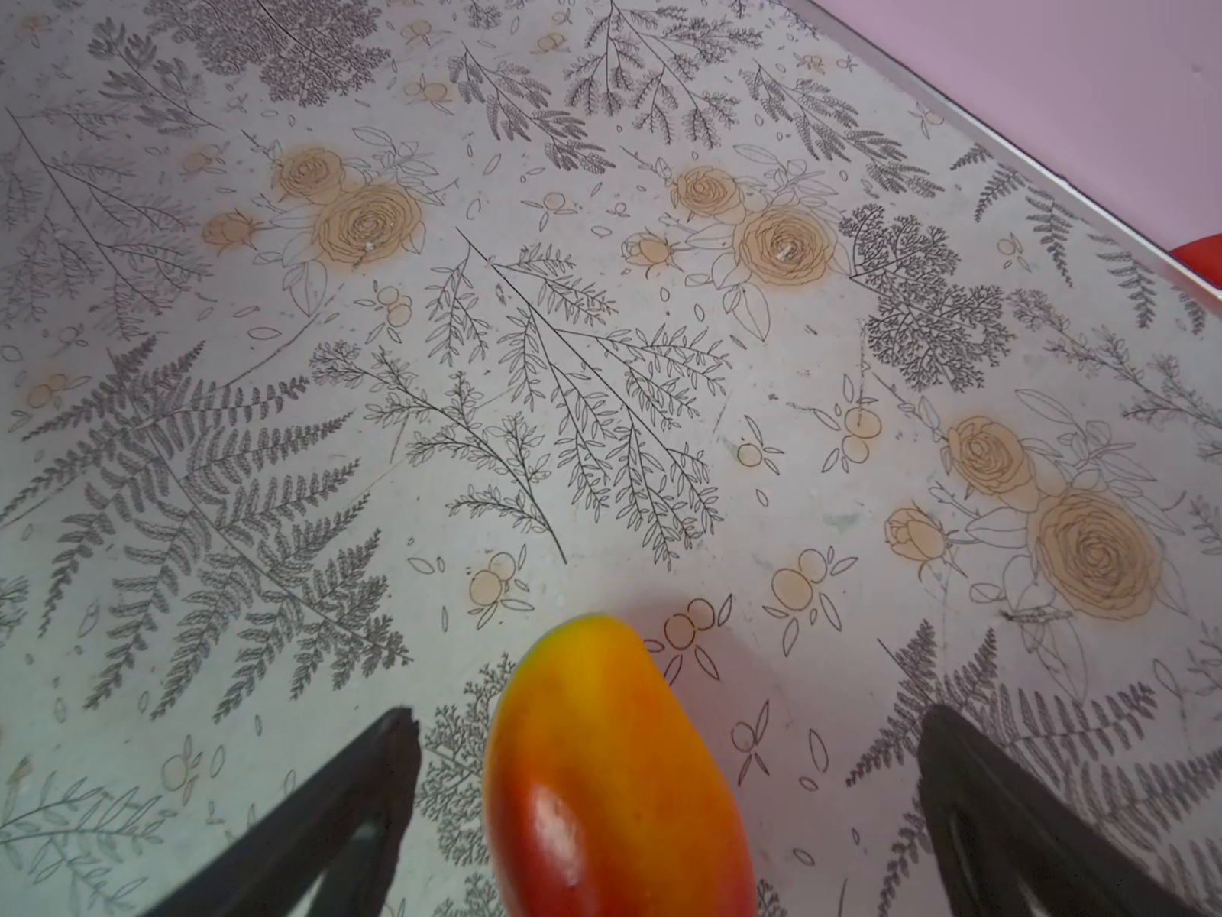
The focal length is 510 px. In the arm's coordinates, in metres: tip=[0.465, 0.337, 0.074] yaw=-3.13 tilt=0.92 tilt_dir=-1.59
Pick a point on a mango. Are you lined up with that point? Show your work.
Mango: pixel (612, 826)
Spot straight below the gripper: (659, 735)
Offset right in the picture ≈ -0.010 m
Offset up in the picture ≈ -0.015 m
Picture right, in the arm's axes = (cos(yaw), sin(yaw)) = (cos(-3.13), sin(-3.13)) = (-1.000, -0.012)
Picture up, in the arm's axes = (-sin(yaw), cos(yaw)) = (0.012, -1.000)
Move = offset right × picture right + offset up × picture up = -0.010 × (-1.000, -0.012) + (-0.015) × (0.012, -1.000) = (0.010, 0.015) m
Goal = tip + move = (0.465, 0.337) + (0.010, 0.015) = (0.475, 0.352) m
Distance to move = √(0.010² + 0.015²) = 0.018 m
Lined up (within 0.02 m)? 0.018 < 0.02, so yes
